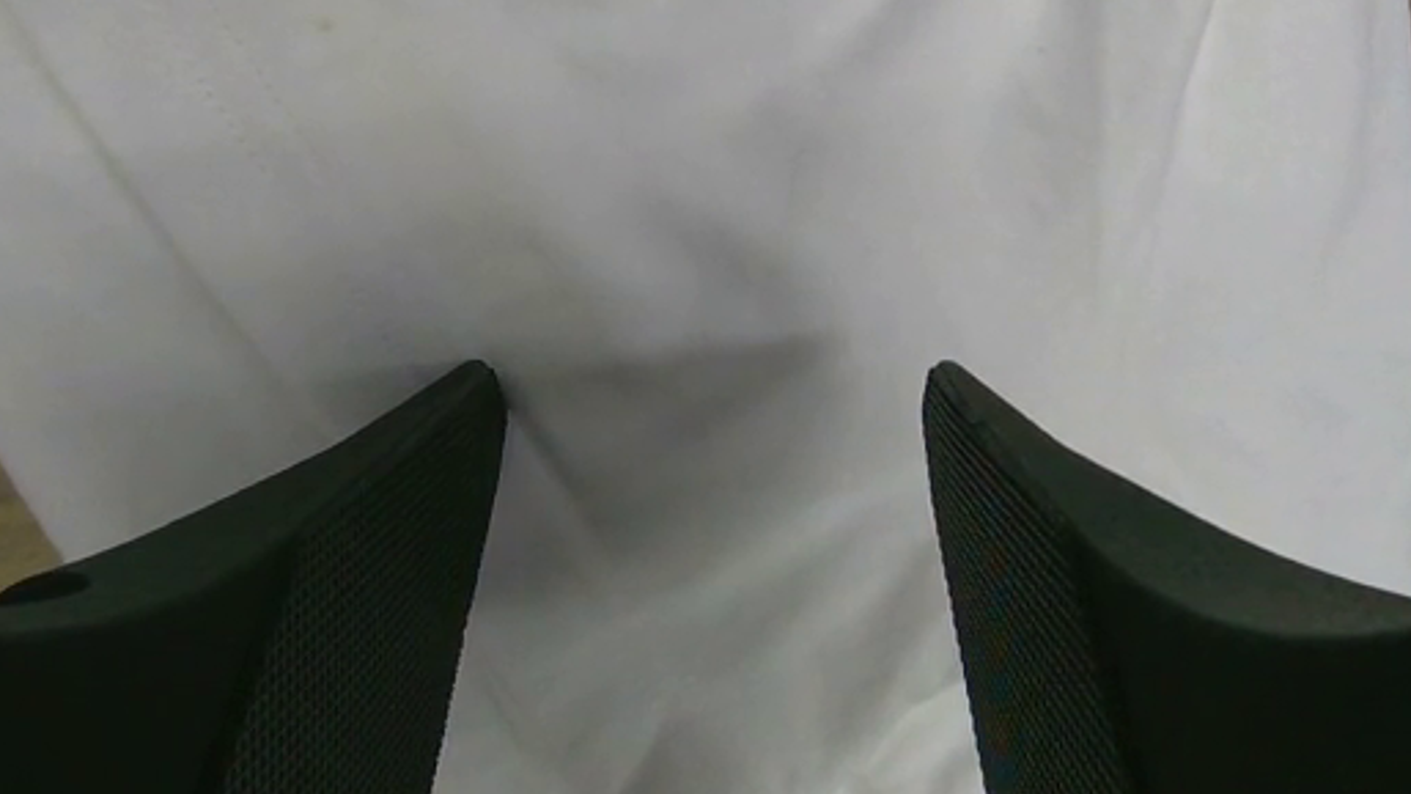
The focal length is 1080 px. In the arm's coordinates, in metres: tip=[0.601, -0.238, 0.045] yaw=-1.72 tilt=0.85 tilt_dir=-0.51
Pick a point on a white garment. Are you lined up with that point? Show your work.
White garment: at (709, 1)
Where the gripper would land if it went straight down: (673, 363)
Offset right in the image ≈ 0.004 m
Offset up in the image ≈ 0.053 m
Image right, in the arm's axes = (cos(yaw), sin(yaw)) = (cos(-1.72), sin(-1.72)) = (-0.149, -0.989)
Image up, in the arm's axes = (-sin(yaw), cos(yaw)) = (0.989, -0.149)
Move = offset right × image right + offset up × image up = 0.004 × (-0.149, -0.989) + 0.053 × (0.989, -0.149) = (0.052, -0.012) m
Goal = tip + move = (0.601, -0.238) + (0.052, -0.012) = (0.653, -0.250) m
Length of the move = √(0.052² + (-0.012)²) = 0.053 m
Lined up (within 0.02 m)? 0.053 ≥ 0.02, so no
